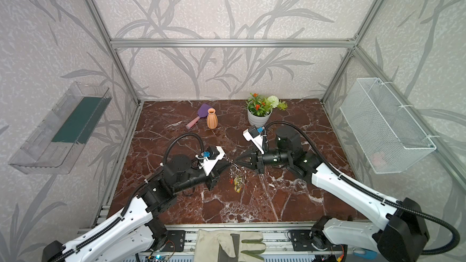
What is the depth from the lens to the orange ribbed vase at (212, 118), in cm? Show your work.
Physical span ≈ 12.7 cm
Edge pixels: (212, 106), (212, 129)
Span in pixels = 129 - 106 = 23 px
Focal length ≈ 200 px
Depth = focal length × physical span / span in pixels = 200 × 12.7 / 23 = 110.4 cm
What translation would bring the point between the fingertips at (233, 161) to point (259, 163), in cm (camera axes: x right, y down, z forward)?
7.9, -0.6, -5.9
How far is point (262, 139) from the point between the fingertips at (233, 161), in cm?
12.7
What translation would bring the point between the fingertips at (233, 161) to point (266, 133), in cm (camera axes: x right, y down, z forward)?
10.5, -10.1, -4.1
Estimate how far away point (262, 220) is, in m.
0.798
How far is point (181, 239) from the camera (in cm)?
74.7
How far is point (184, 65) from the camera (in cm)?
107.9
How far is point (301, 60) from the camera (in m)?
1.064
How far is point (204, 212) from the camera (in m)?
0.819
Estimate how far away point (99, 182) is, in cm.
91.1
